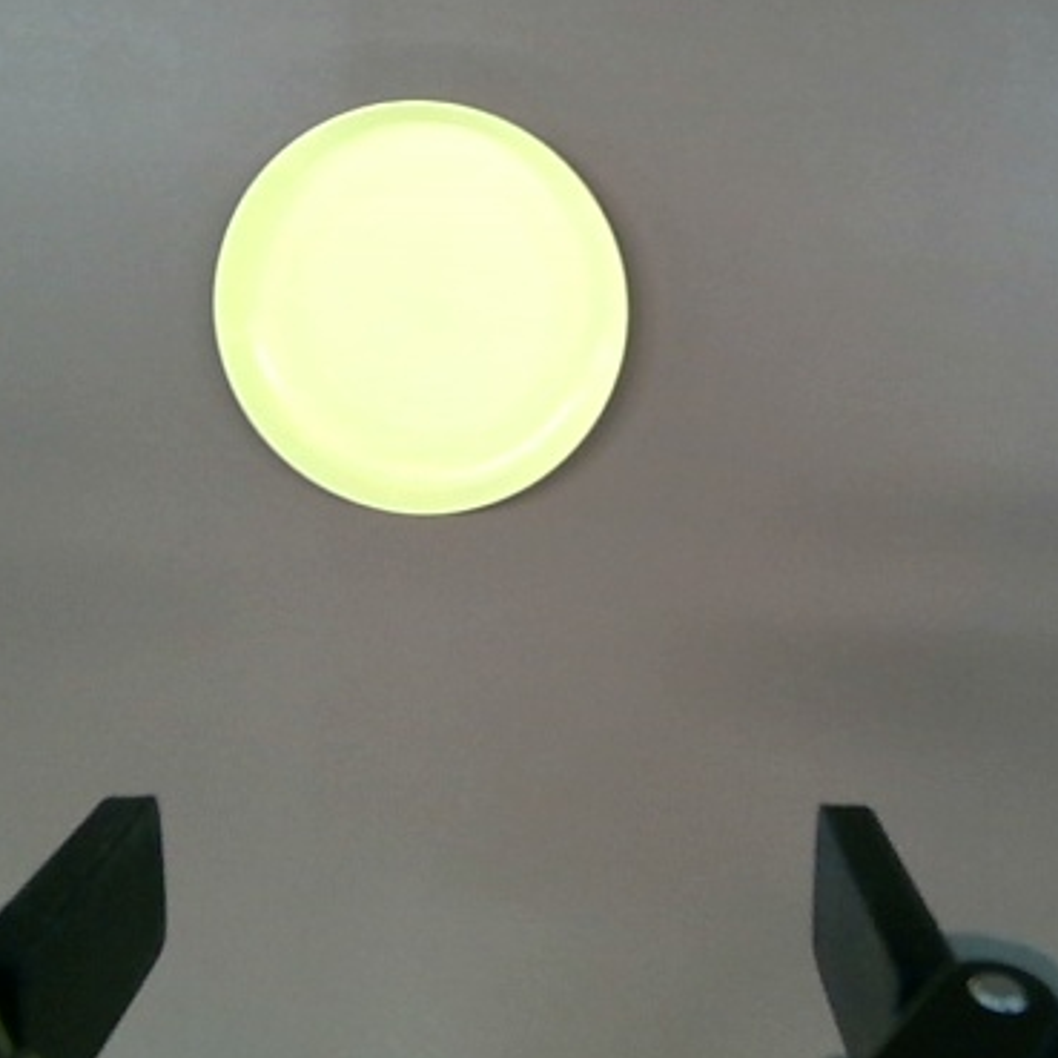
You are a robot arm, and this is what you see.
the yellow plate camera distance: 20 inches
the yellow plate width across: 7 inches
